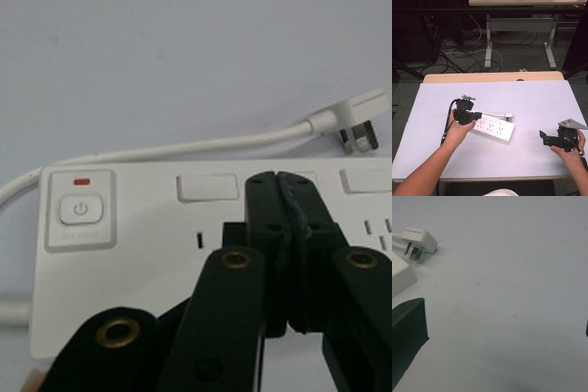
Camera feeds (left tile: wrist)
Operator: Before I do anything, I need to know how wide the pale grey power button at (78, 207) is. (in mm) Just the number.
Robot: 12
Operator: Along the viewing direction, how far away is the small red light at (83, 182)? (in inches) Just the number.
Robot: 6.6
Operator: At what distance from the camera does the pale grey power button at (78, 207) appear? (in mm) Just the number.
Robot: 163
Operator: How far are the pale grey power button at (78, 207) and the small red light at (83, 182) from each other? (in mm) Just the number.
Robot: 13
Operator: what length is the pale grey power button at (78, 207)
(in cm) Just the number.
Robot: 1.8
